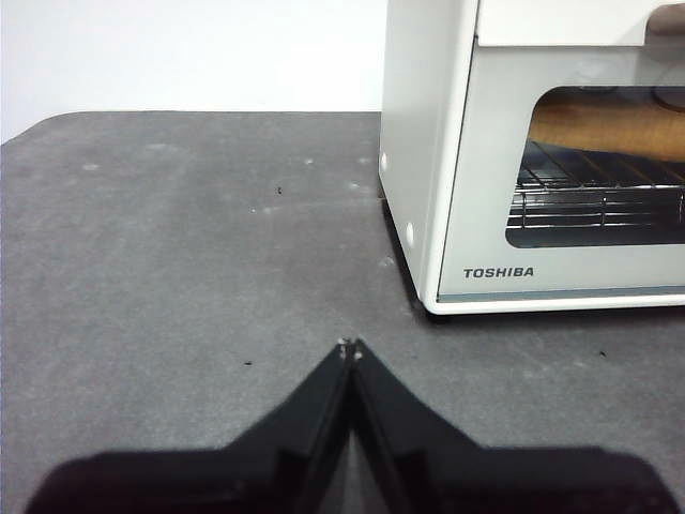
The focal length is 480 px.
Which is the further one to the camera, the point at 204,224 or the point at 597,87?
the point at 204,224

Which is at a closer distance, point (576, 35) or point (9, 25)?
point (576, 35)

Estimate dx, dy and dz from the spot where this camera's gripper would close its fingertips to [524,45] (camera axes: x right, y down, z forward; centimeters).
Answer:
(7.4, -11.7, 7.4)

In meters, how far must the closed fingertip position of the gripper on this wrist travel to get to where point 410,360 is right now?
0.16

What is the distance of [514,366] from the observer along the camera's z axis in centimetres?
28.6

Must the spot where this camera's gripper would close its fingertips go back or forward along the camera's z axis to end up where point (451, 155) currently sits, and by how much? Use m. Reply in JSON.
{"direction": "forward", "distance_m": 0.104}

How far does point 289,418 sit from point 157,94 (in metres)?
0.69

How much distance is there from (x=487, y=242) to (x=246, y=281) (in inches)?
6.90

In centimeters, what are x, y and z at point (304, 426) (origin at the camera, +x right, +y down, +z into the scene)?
(-0.8, 3.0, 8.5)

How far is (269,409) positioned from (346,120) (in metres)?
0.50

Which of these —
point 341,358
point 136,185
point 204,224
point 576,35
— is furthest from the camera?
point 136,185

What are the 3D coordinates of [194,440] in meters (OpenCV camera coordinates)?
(-0.077, 0.090, 0.240)

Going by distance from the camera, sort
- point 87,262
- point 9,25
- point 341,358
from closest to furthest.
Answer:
1. point 341,358
2. point 87,262
3. point 9,25

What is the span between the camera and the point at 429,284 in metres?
0.28

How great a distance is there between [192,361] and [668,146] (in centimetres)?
28.1

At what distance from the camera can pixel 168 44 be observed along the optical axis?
0.64 metres

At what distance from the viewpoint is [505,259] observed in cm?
27.0

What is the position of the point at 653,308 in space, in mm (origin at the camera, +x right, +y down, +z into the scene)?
(206, 35, 333)

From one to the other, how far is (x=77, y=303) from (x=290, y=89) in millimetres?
457

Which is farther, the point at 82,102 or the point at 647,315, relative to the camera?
the point at 82,102

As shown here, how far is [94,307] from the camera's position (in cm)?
32.2

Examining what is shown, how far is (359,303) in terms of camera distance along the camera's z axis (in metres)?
0.33

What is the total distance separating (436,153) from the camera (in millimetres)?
248

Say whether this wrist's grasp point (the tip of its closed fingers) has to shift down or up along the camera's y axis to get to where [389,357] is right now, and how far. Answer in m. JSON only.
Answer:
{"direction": "down", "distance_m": 0.033}

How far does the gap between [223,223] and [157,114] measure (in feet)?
1.13

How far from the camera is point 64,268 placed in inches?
14.16

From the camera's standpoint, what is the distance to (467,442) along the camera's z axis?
0.265 feet
